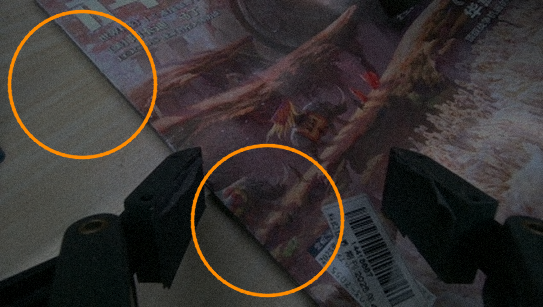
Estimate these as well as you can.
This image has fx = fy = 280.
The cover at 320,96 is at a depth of 0.14 meters.
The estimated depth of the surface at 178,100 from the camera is 0.13 meters.
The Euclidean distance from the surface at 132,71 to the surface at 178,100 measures 0.03 meters.
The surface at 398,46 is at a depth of 0.16 meters.
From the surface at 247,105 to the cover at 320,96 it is 0.04 meters.
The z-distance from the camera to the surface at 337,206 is 0.11 meters.
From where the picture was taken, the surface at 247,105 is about 0.13 meters away.
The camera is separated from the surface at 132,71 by 0.14 meters.
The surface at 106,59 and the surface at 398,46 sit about 0.16 meters from each other.
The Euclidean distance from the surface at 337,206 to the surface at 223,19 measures 0.12 meters.
